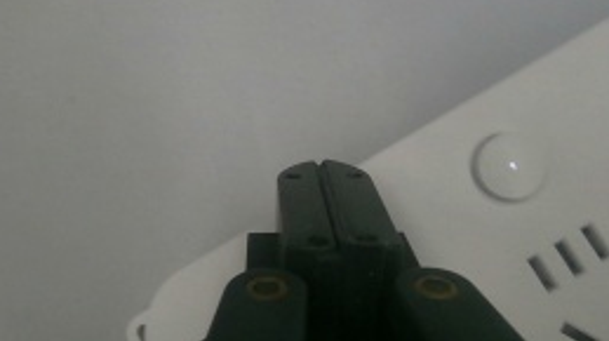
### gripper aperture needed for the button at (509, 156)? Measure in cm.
roughly 1.5 cm

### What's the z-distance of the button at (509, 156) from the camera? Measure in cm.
roughly 10.9 cm

